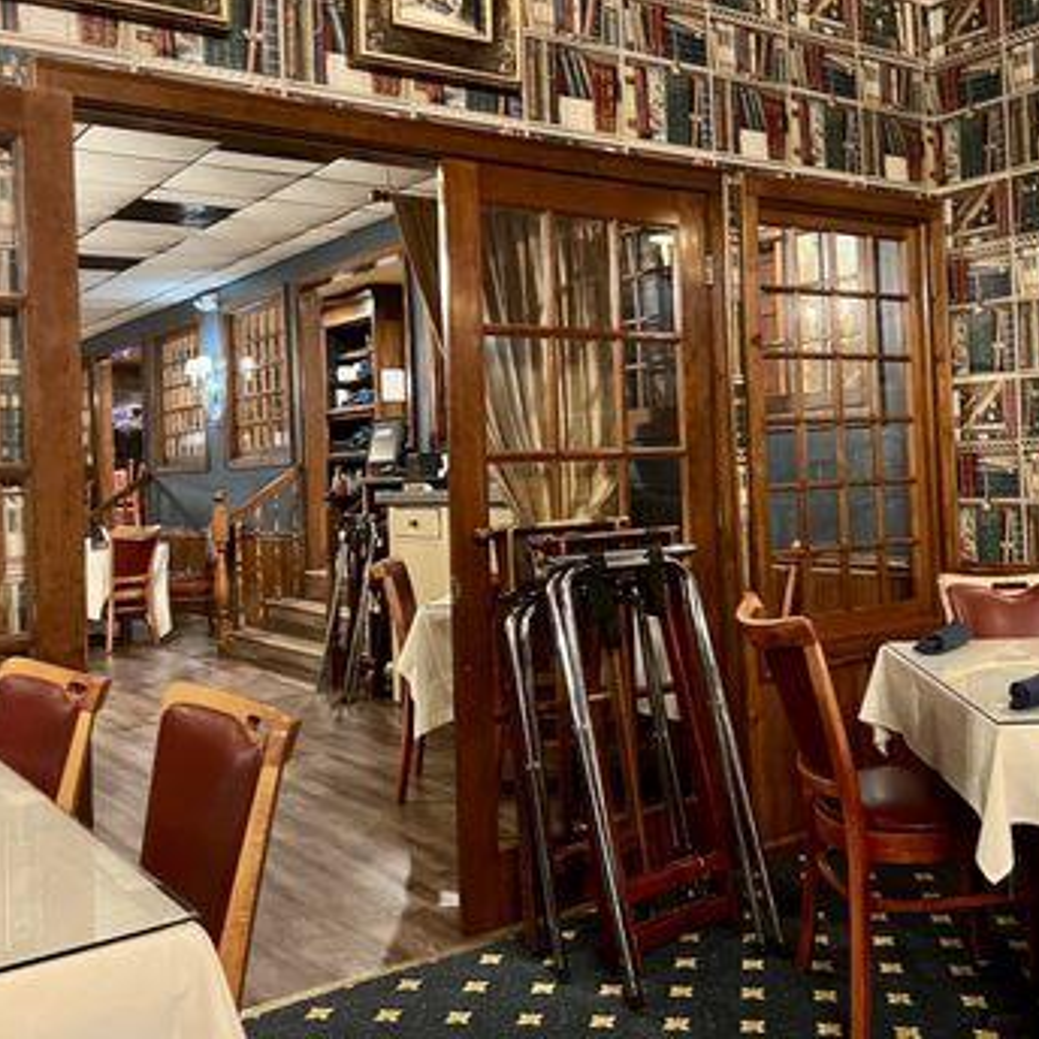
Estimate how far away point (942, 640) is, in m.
3.12
